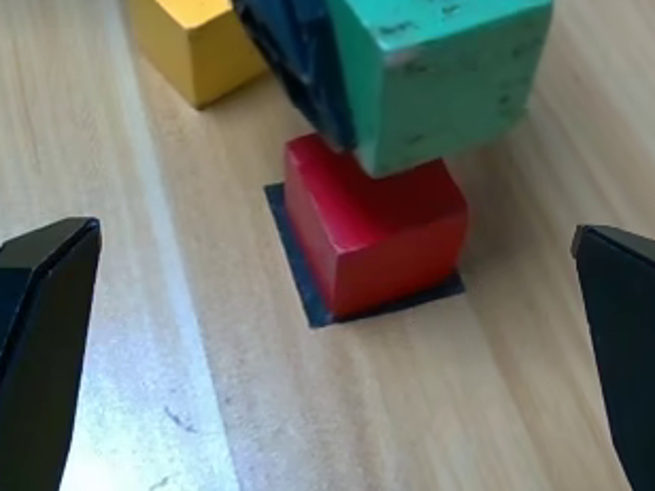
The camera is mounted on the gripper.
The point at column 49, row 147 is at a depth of 28.2 cm.
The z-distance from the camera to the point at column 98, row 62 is 30.3 cm.
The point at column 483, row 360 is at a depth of 24.8 cm.
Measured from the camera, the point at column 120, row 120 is 28.9 cm away.
